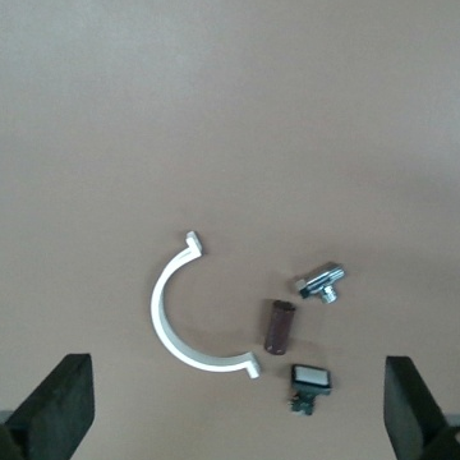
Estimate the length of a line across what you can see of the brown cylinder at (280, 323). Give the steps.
Real span ≈ 6.7 cm
Edges: (274, 354), (285, 302)
Span in pixels = sqrt((285 - 274)^2 + (354 - 302)^2) = 53 px
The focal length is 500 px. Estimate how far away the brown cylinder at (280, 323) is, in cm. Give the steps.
Distance from the camera = focal length * real span / span in pixels = 500 * 6.7 / 53 = 63.2 cm
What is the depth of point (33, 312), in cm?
62.3
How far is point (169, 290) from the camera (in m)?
0.618
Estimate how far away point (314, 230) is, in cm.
60.4
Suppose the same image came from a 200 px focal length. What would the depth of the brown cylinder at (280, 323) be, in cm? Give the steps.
Distance from the camera = focal length * real span / span in pixels = 200 * 6.7 / 53 = 25.3 cm
